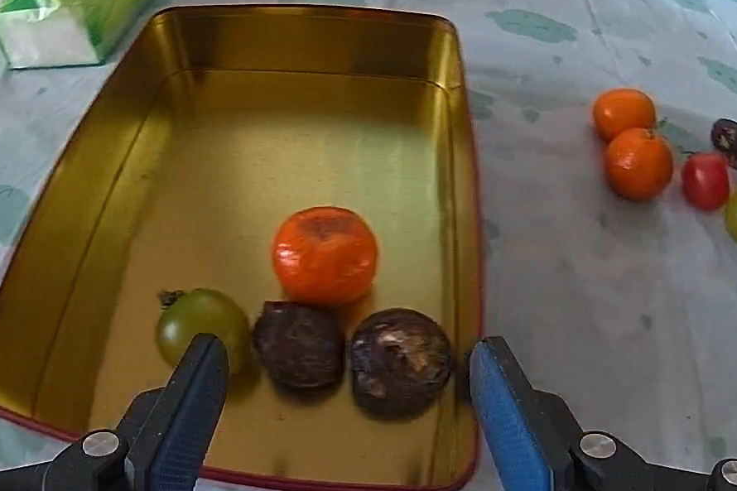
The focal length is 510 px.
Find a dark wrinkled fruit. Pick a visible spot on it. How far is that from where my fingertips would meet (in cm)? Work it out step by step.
Where the fingertips would meet: pixel (345, 344), depth ≈ 13.1 cm
Dark wrinkled fruit: pixel (402, 362), depth ≈ 17.3 cm
Forward = object depth - fingertip depth = 17.3 - 13.1 = 4.2 cm
Right of the fingertips ≈ 2.0 cm
Down from the fingertips ≈ 1.8 cm
Distance = √(forward² + right² + down²) = √(4.2² + 2.0² + 1.8²) = 5.0 cm
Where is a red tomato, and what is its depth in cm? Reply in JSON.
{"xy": [705, 179], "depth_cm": 23.4}
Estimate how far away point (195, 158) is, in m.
0.264
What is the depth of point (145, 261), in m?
0.225
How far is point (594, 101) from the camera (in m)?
0.300
